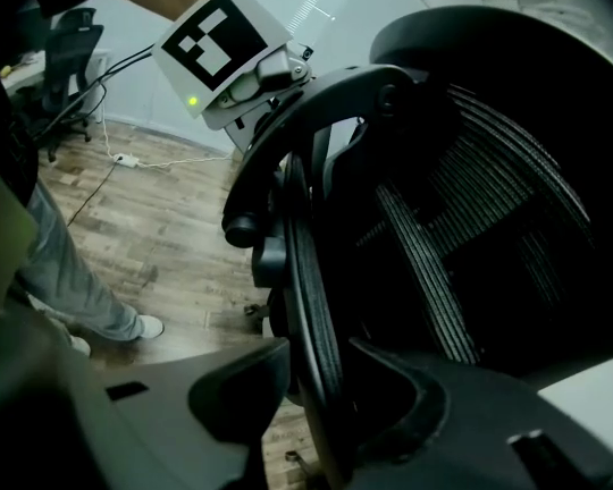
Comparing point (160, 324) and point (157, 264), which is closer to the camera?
point (160, 324)

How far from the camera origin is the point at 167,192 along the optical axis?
3.506 feet

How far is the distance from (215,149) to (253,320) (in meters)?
1.763

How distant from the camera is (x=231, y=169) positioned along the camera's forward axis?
1562mm

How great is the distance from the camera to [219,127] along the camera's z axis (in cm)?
15.1

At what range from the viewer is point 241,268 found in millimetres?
1079

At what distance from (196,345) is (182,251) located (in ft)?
1.813

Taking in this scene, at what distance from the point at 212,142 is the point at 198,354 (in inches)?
75.30

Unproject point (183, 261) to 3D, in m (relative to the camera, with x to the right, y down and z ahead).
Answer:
(-0.730, 0.090, 0.897)

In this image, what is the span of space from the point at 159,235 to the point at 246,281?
63.2 centimetres

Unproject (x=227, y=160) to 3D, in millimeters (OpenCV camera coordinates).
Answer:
(-819, -881, 1614)

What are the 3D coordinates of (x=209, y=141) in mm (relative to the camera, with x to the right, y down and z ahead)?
(-1032, -1108, 1553)

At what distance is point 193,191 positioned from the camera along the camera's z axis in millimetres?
1202

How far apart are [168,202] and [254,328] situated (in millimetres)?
1053

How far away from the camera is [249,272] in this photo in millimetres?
1090

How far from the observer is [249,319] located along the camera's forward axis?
92.6cm

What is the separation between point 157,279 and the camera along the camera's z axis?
2.501 feet

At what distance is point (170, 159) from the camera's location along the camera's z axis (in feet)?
4.056

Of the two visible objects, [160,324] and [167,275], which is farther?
[167,275]

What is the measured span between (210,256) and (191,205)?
1.479 ft
